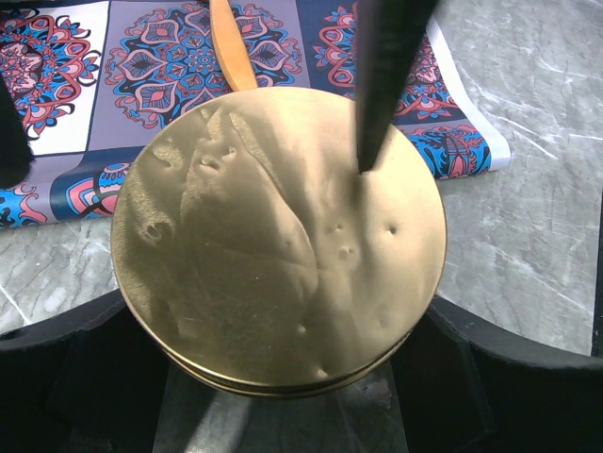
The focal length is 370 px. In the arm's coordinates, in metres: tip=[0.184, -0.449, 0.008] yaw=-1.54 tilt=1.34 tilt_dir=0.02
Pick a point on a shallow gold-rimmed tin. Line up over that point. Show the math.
Shallow gold-rimmed tin: at (279, 271)
Going straight down, the gripper lands at: (285, 272)
Error right in the image ~ -0.001 m
Error up in the image ~ -0.022 m
Image right, in the arm's axes = (cos(yaw), sin(yaw)) = (cos(-1.54), sin(-1.54)) = (0.031, -1.000)
Image up, in the arm's axes = (-sin(yaw), cos(yaw)) = (1.000, 0.031)
Move = error right * image right + error up * image up = -0.001 * (0.031, -1.000) + (-0.022) * (1.000, 0.031) = (-0.022, 0.000) m
New position = tip + move = (0.184, -0.449) + (-0.022, 0.000) = (0.162, -0.449) m
Distance to move = sqrt((-0.022)**2 + 0.000**2) = 0.022 m
Lined up before moving (within 0.02 m)? 0.022 >= 0.02, so no
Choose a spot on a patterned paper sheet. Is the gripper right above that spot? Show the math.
Patterned paper sheet: at (99, 73)
Going straight down, the gripper lands at: (285, 272)
Error right in the image ~ -0.106 m
Error up in the image ~ 0.115 m
Image right, in the arm's axes = (cos(yaw), sin(yaw)) = (cos(-1.54), sin(-1.54)) = (0.031, -1.000)
Image up, in the arm's axes = (-sin(yaw), cos(yaw)) = (1.000, 0.031)
Move = error right * image right + error up * image up = -0.106 * (0.031, -1.000) + 0.115 * (1.000, 0.031) = (0.112, 0.110) m
New position = tip + move = (0.184, -0.449) + (0.112, 0.110) = (0.296, -0.339) m
Distance to move = sqrt(0.112**2 + 0.110**2) = 0.157 m
Lined up (within 0.02 m)? 0.157 >= 0.02, so no
